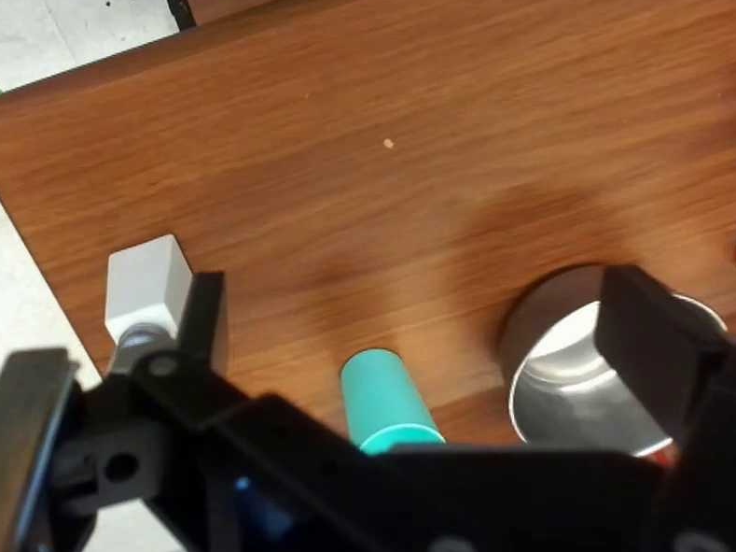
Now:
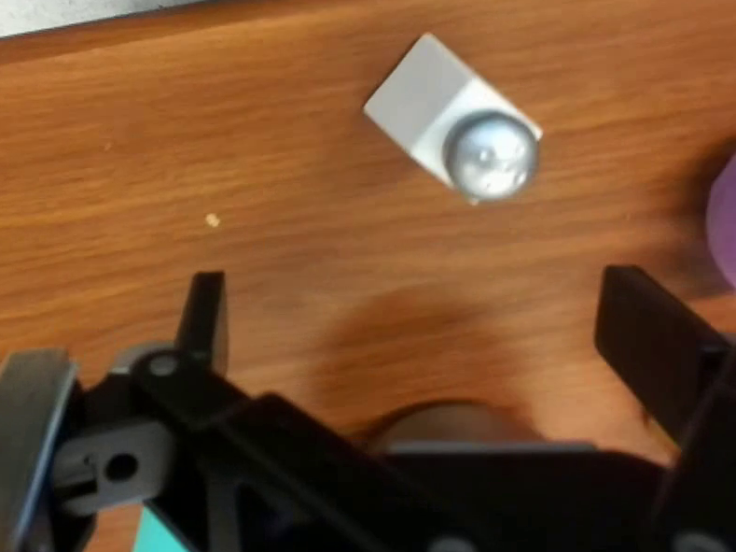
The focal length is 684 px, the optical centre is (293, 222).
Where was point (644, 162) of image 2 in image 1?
[730, 48]
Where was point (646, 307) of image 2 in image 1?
on the gripper
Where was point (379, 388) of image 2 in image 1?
[523, 259]
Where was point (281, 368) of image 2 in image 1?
[439, 257]
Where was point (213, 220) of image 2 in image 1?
[388, 144]
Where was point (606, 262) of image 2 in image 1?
[703, 134]
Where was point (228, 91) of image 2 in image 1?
[397, 38]
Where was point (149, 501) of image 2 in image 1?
on the gripper
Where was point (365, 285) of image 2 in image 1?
[509, 178]
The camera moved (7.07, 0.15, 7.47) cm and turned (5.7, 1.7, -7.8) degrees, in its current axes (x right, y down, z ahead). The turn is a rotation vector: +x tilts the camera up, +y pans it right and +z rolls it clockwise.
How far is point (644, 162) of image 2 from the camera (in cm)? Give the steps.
In image 1: (730, 48)
Lens distortion: small
Without the rotation = (730, 48) rotated by (-5.7, -1.7, 7.8) degrees = (710, 178)
Shift in x = 710 - 644 = 66 px
Pixels from centre = 710 - 293 = 417 px
Depth = (focal length * move right - pixels from centre * move ahead) / shift = (684 * 7.07 - 417 * 7.47) / 66 = (4835.88 - 3114.99) / 66 = 1720.89 / 66 = 26.1 cm
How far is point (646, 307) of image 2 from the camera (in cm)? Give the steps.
In image 1: it moves with the camera, so can't triangulate
Depth by eye ≈ 14.2 cm
